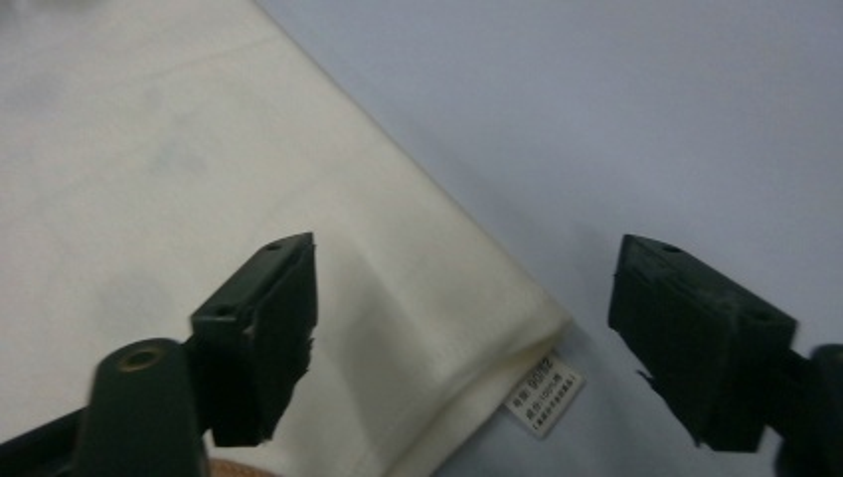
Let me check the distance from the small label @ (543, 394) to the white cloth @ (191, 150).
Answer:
5.5 in.
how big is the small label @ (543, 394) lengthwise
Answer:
0.7 in.
